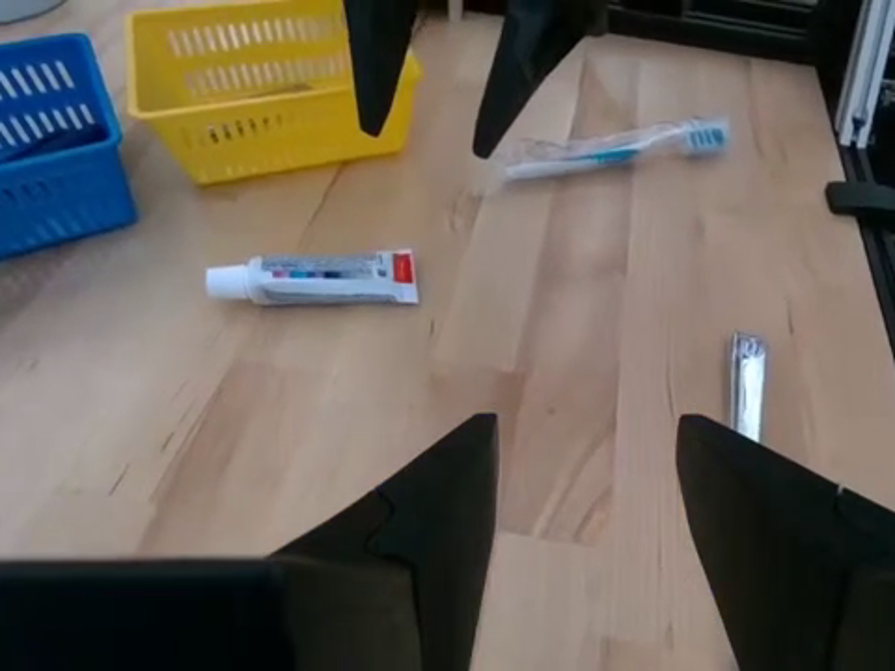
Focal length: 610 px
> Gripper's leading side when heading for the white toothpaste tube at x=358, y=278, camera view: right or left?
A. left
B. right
A
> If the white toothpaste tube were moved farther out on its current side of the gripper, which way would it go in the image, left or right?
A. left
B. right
A
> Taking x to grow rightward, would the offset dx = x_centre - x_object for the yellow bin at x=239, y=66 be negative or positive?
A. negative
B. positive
B
